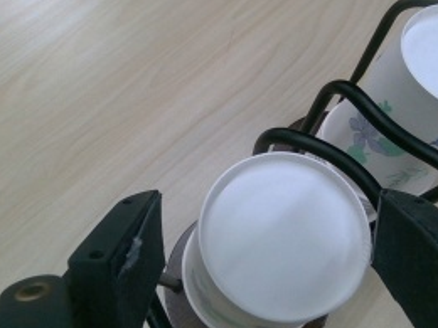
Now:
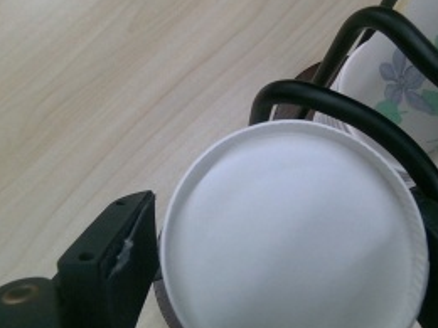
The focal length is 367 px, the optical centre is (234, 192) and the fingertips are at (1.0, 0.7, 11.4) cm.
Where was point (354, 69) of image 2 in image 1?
[332, 122]
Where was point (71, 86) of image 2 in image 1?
[101, 129]
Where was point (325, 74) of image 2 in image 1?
[309, 125]
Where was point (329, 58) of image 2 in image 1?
[311, 114]
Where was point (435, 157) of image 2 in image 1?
[395, 190]
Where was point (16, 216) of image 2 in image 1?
[48, 235]
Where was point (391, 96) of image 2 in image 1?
[358, 142]
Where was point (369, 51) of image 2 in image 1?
[342, 109]
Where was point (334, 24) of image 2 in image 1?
[318, 87]
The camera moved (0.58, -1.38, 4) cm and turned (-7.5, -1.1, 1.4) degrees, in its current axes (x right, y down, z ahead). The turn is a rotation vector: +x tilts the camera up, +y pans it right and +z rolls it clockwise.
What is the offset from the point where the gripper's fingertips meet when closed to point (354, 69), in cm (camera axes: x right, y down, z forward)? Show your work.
Match in image 1: (332, 122)
Lens distortion: small
Without the rotation = (332, 122) rotated by (7.5, 1.1, -1.4) degrees = (341, 68)
Disparity in x = 341 - 354 = -13 px
Pixels from centre = 341 - 234 = 107 px
Depth = (focal length * move right - pixels from centre * move ahead) / disparity = (367 * 0.58 - 107 * 4) / (-13) = (212.86 - 428) / (-13) = -215.14 / (-13) = 16.5 cm
Right of the camera = (x - centre x) * depth / focal length = (354 - 234) * 16.5 / 367 = 5.4 cm
Down from the camera = (y - centre y) * depth / focal length = (69 - 192) * 16.5 / 367 = -5.5 cm
Offset = (right, down, depth) - fingertips = (5.4, -5.5, 16.5) - (1.0, 0.7, 11.4) = (4.4, -6.2, 5.1) cm
Is that point where the fingertips would close? no
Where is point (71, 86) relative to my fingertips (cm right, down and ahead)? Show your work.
Match in image 1: (101, 129)
Lens distortion: small
Without the rotation = (101, 129) rotated by (7.5, 1.1, -1.4) degrees = (103, 82)
Disparity in x = 103 - 71 = 32 px
Pixels from centre = 103 - 234 = -131 px
Depth = (focal length * move right - pixels from centre * move ahead) / disparity = (367 * 0.58 - (-131) * 4) / 32 = (212.86 - (-524)) / 32 = 736.86 / 32 = 23.0 cm
Right of the camera = (x - centre x) * depth / focal length = (71 - 234) * 23.0 / 367 = -10.2 cm
Down from the camera = (y - centre y) * depth / focal length = (86 - 192) * 23.0 / 367 = -6.6 cm
Offset = (right, down, depth) - fingertips = (-10.2, -6.6, 23.0) - (1.0, 0.7, 11.4) = (-11.2, -7.3, 11.6) cm
Is that point where the fingertips would close? no
